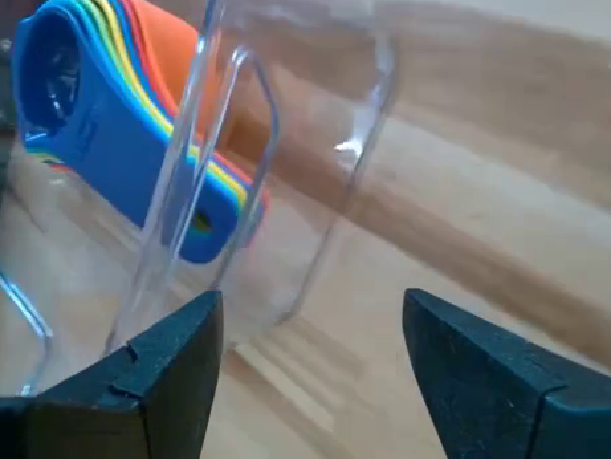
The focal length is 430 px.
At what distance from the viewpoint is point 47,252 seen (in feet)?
1.041

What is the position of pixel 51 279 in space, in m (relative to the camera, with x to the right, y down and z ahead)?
(-0.196, 0.038, 0.316)

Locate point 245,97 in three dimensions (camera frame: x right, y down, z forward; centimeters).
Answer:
(-3.0, -6.5, 21.1)

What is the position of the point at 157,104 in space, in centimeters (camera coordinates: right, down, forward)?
(-5.5, -4.6, 15.6)

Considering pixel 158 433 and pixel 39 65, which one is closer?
pixel 158 433

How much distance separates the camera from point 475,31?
6.15 inches

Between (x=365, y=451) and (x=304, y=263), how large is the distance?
8.4 centimetres

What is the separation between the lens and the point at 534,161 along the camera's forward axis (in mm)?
147

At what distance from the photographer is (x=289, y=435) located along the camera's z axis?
20.2cm

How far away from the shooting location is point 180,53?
183mm

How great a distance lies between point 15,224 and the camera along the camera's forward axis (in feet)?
1.133

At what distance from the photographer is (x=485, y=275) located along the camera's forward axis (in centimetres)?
15.6

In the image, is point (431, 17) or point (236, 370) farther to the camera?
point (236, 370)

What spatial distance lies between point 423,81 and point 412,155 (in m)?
0.028

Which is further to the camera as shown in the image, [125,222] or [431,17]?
[125,222]

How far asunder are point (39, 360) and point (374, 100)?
328 millimetres

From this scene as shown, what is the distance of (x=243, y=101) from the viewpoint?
8.35 inches

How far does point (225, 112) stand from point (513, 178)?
0.449 feet

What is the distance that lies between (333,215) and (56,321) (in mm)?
250

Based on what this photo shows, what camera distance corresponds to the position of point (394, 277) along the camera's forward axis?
174 mm

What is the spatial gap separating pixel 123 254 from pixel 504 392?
0.807ft

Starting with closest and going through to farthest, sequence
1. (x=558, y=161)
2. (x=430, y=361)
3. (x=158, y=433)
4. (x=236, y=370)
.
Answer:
(x=158, y=433)
(x=430, y=361)
(x=558, y=161)
(x=236, y=370)

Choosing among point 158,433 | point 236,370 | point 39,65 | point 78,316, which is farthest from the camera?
point 78,316
